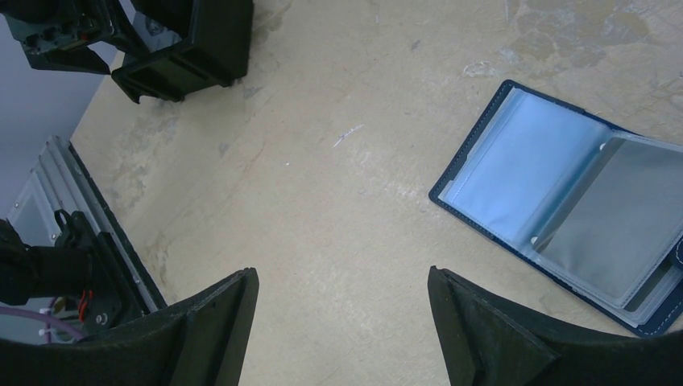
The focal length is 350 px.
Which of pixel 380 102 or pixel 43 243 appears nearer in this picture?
pixel 380 102

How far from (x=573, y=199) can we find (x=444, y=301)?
143 millimetres

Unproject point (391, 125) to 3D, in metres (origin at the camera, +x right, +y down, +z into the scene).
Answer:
(0.037, -0.063, 0.301)

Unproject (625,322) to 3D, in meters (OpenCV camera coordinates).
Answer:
(0.160, 0.072, 0.200)

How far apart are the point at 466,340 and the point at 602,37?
245 millimetres

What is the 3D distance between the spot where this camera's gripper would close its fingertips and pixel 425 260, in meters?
0.134

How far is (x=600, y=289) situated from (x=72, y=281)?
53.2 cm

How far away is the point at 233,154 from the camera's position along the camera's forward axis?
1.267ft

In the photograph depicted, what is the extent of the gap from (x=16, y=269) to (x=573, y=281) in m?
0.513

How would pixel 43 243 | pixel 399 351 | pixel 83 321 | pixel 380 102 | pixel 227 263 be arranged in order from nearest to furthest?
pixel 399 351 → pixel 380 102 → pixel 227 263 → pixel 83 321 → pixel 43 243

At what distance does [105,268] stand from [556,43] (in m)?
0.527

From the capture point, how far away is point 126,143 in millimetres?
498

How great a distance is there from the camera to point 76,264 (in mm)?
428

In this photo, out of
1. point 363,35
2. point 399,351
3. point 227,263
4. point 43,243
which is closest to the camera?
point 399,351

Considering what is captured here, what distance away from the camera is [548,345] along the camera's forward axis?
0.206ft

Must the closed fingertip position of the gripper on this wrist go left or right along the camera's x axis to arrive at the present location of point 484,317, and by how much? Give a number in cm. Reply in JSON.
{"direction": "right", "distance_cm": 3.7}

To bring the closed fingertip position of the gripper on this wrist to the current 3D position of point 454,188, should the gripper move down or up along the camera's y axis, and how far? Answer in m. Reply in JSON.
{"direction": "up", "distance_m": 0.033}

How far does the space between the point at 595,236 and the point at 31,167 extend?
826mm

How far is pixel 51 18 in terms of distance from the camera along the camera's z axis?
0.328 metres

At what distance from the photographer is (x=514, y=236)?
0.757ft

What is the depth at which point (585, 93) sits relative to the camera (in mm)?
235

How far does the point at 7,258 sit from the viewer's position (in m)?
0.360

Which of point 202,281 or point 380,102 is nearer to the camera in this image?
point 380,102

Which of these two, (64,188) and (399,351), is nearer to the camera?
(399,351)

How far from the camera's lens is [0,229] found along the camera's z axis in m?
0.375

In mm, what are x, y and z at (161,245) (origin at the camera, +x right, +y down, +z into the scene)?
(-224, 57, 418)

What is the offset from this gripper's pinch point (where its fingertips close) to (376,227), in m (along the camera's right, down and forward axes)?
(0.025, -0.001, 0.142)
